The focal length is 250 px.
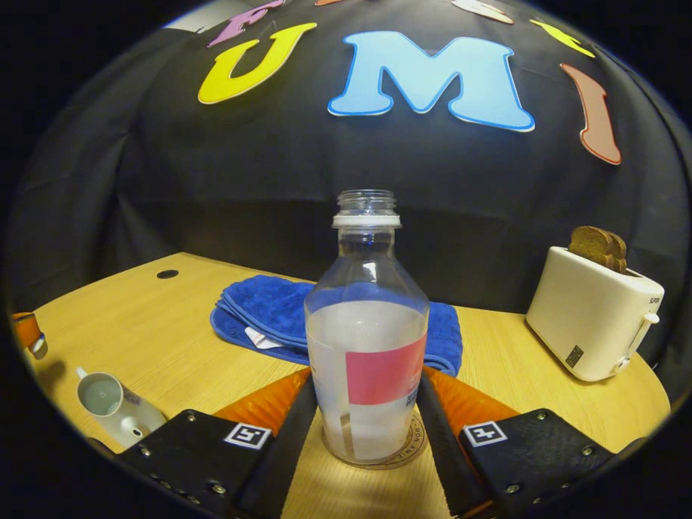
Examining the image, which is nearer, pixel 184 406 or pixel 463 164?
pixel 184 406

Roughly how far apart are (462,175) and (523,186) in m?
0.093

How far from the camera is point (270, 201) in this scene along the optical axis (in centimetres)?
38.6

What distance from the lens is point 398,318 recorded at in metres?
0.083

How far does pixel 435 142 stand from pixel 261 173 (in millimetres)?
284

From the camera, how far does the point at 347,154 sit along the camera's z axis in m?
0.323

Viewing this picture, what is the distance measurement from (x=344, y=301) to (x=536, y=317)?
0.317m

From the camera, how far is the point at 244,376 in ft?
0.589

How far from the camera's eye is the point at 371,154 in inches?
12.32

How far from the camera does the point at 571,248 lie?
0.207m

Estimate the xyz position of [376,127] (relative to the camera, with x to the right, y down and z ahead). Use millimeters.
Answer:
(39, -215, 297)

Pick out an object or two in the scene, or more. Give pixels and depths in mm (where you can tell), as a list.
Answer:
- toaster [595, 311]
- blue towel [287, 318]: 247 mm
- coaster [417, 442]: 107 mm
- bottle [367, 329]: 80 mm

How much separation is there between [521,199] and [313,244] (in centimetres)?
32.8

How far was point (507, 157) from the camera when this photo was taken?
0.252m

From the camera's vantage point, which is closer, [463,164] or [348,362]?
[348,362]

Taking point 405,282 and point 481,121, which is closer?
point 405,282

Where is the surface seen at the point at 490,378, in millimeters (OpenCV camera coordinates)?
(139, 132, 178)

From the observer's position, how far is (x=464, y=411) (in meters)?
0.073
